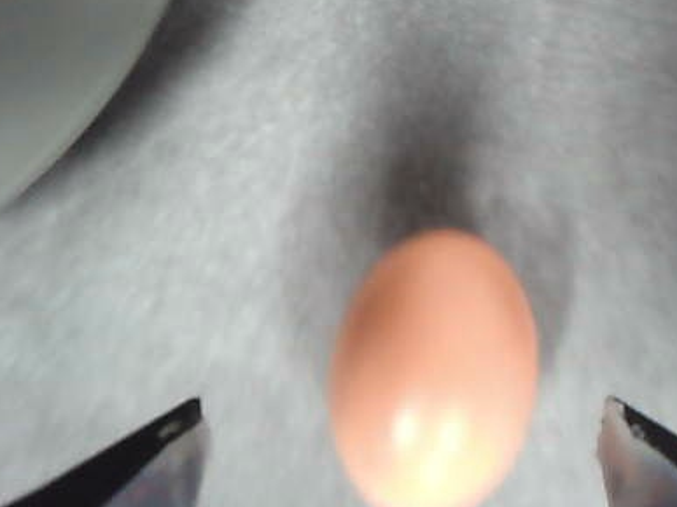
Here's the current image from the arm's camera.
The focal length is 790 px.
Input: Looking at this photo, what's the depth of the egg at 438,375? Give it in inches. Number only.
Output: 5.9
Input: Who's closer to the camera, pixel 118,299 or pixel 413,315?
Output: pixel 413,315
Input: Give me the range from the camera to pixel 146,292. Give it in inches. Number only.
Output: 7.8
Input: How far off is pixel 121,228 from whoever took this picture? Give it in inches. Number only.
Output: 7.8
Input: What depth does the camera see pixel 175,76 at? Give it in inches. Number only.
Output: 7.6
